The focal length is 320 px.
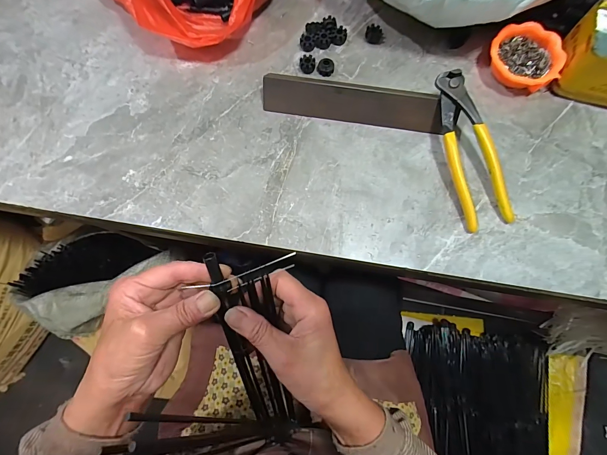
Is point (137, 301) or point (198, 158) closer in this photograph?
point (137, 301)

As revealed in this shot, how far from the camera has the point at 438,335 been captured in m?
1.002

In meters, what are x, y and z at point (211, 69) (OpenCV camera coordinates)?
(-0.113, -0.195, 0.392)

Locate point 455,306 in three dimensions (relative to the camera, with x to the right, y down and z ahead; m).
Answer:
(0.518, 0.271, 1.089)

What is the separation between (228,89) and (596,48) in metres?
0.394

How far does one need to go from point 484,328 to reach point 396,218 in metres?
0.940

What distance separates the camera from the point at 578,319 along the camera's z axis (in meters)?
0.830

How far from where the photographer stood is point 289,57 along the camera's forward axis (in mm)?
396

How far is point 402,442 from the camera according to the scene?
10.90 inches

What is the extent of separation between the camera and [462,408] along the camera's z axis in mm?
926

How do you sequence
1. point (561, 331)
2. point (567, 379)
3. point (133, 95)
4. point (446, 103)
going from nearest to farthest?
point (446, 103) < point (133, 95) < point (561, 331) < point (567, 379)

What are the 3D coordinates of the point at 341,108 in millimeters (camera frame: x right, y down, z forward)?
(44, -137, 367)

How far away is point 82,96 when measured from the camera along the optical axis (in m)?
0.387

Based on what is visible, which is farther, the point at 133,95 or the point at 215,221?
the point at 133,95

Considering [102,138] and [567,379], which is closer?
[102,138]

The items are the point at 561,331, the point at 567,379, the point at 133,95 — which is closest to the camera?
the point at 133,95

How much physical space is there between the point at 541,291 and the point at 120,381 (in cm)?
39.2

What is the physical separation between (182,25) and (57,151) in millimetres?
209

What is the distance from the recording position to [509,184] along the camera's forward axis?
350 mm

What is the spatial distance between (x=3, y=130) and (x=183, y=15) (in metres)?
0.255

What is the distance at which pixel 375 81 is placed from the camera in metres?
0.387

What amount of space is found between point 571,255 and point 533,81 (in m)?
0.197

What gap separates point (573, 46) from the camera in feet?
1.178
